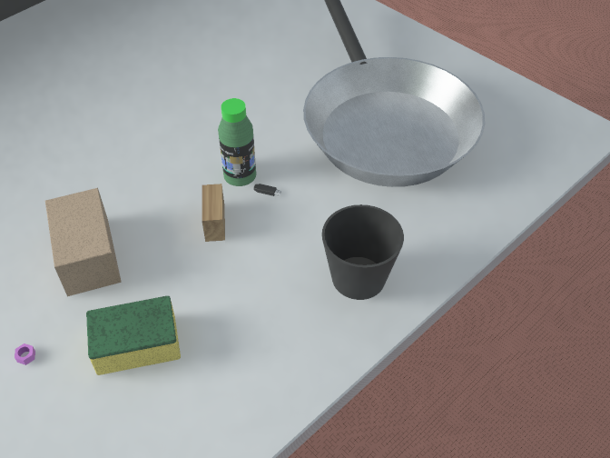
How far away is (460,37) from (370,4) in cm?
155.9

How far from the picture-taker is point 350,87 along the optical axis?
3.410 ft

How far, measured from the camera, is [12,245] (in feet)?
2.858

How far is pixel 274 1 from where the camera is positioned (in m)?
1.217

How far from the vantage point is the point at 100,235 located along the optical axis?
80.6 centimetres

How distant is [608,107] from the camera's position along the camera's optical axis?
2.404 meters

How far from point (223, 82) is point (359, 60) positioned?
0.677 ft

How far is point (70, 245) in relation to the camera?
0.797m

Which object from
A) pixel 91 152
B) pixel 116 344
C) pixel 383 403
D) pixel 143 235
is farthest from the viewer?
pixel 383 403

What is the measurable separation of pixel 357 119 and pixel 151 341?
453 mm

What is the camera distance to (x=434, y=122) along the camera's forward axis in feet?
3.312

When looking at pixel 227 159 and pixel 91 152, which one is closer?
pixel 227 159

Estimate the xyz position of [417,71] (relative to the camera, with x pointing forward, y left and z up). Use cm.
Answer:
(103.7, -16.1, 22.7)

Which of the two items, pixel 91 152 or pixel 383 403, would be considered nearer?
pixel 91 152

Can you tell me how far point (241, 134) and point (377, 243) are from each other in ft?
0.701

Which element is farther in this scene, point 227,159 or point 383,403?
point 383,403

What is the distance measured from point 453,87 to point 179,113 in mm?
392

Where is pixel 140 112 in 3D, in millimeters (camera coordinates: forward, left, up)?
(1033, 241, 171)

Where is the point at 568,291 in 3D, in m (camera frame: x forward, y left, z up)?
(1.928, -0.696, -0.164)

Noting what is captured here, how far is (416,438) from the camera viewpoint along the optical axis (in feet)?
5.446

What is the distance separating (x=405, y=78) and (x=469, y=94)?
0.334 ft

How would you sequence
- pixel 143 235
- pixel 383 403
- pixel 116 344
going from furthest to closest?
pixel 383 403, pixel 143 235, pixel 116 344

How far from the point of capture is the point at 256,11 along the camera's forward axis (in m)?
1.198
